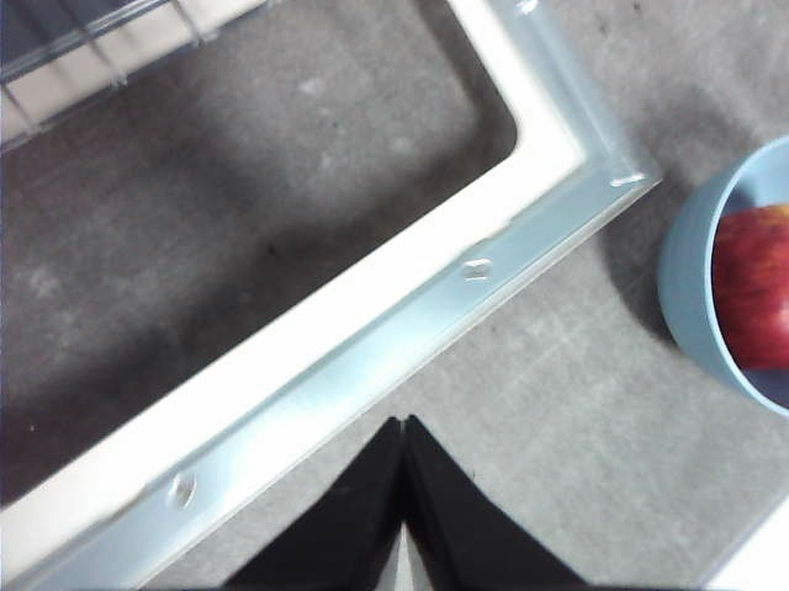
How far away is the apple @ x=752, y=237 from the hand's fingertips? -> 18.6 cm
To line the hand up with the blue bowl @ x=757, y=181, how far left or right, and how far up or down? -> Right 16.8 cm, up 2.8 cm
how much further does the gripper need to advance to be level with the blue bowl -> 16.5 cm
